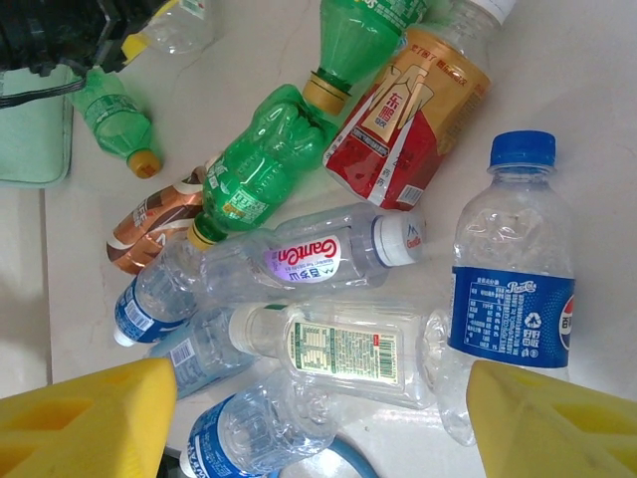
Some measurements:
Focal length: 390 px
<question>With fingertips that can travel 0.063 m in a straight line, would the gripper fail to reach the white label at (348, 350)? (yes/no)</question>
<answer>yes</answer>
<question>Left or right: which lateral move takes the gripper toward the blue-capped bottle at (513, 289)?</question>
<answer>right</answer>
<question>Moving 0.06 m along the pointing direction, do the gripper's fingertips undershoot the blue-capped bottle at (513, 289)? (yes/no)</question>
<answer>yes</answer>
